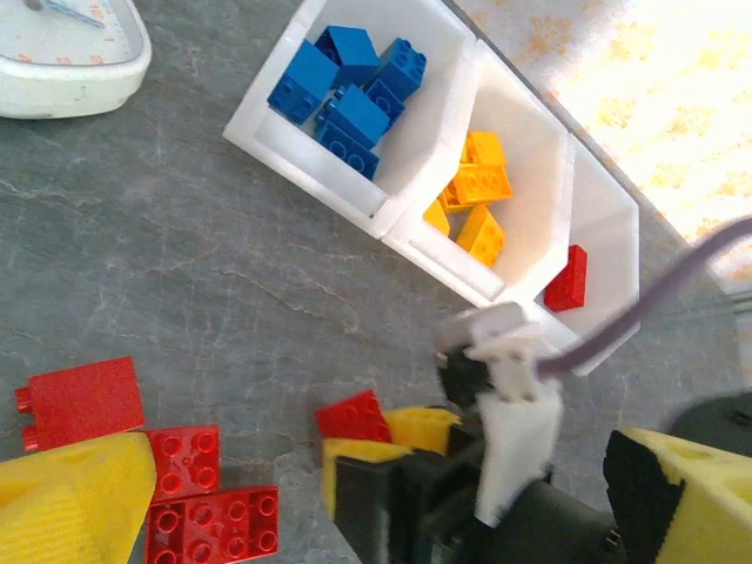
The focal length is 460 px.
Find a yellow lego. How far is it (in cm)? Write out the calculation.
Pixel: (482, 237)
Opposite edges: (465, 226), (503, 244)
Span in pixels = √((503 − 465)² + (244 − 226)²) = 42 px
Actual span ≈ 3.6 cm
Depth = focal length × actual span / span in pixels = 460 × 3.6 / 42 = 39.4 cm
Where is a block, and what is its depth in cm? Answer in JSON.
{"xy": [307, 81], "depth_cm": 30.6}
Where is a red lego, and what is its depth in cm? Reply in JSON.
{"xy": [92, 400], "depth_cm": 19.3}
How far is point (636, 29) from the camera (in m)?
0.52
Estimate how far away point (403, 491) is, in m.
0.19
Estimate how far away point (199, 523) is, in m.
0.21
